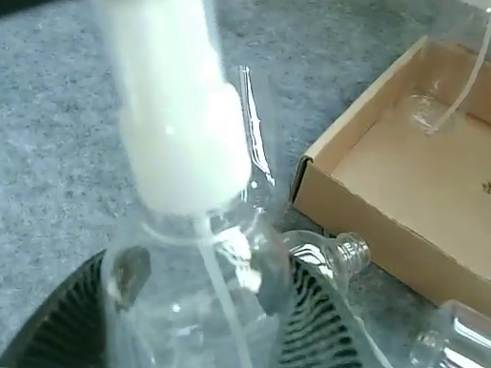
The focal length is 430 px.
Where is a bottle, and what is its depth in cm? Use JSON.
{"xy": [341, 257], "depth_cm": 19.8}
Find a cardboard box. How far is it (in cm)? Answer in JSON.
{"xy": [426, 198], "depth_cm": 25.1}
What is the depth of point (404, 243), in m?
0.196
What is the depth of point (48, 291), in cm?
20.5
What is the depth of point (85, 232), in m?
0.228
